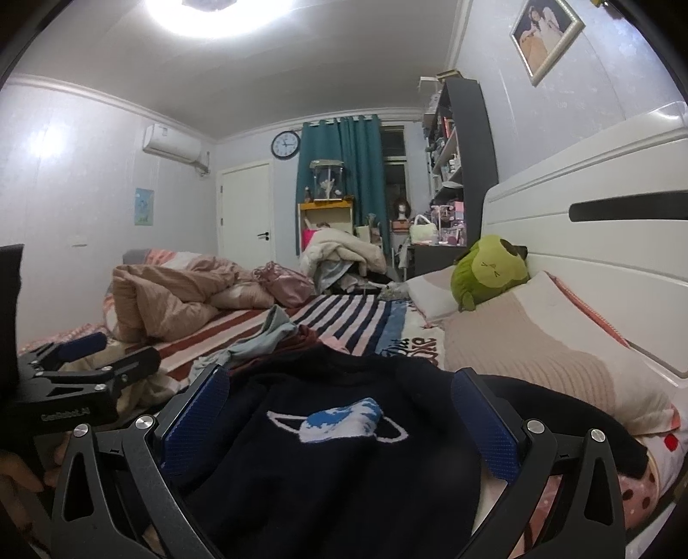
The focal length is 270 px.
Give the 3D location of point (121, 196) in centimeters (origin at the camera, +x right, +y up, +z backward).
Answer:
(-225.3, 99.7, -191.3)

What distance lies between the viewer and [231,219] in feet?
11.65

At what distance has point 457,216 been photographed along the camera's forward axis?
202.8 centimetres

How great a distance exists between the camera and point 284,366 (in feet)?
1.73

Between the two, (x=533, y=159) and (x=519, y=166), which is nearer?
(x=533, y=159)

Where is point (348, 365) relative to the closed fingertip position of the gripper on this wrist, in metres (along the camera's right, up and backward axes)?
(0.020, -0.127, -0.447)

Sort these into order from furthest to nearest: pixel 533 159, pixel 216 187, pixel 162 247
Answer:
1. pixel 216 187
2. pixel 162 247
3. pixel 533 159

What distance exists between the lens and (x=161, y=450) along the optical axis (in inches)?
2.36

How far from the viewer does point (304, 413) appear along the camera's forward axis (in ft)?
1.41

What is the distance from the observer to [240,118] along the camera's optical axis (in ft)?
9.43

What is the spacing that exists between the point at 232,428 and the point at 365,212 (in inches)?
116.95

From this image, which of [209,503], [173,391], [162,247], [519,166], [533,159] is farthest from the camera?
[162,247]

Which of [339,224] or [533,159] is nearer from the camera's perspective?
[533,159]

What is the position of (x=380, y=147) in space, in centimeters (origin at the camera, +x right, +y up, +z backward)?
(51.2, 177.3, -287.6)

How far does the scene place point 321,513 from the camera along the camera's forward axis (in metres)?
0.20

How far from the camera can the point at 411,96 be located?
246.3cm

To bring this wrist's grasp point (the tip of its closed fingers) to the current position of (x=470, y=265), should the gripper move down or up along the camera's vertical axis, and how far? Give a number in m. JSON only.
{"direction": "up", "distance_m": 0.125}

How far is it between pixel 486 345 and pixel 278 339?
45.3cm

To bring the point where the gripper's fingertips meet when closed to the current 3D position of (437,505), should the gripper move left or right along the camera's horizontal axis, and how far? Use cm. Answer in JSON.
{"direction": "right", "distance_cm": 11.3}

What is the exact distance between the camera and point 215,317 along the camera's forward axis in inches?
43.20

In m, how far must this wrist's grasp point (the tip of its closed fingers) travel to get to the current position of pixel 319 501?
0.20

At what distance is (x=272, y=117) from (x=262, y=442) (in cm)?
379.8

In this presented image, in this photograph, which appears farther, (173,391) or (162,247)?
(162,247)

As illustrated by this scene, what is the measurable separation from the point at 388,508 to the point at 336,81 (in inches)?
128.94

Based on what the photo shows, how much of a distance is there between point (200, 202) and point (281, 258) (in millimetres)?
1469

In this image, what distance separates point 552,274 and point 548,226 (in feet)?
0.57

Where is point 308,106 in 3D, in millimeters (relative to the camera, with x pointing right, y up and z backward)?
(-383, 2375, -2773)
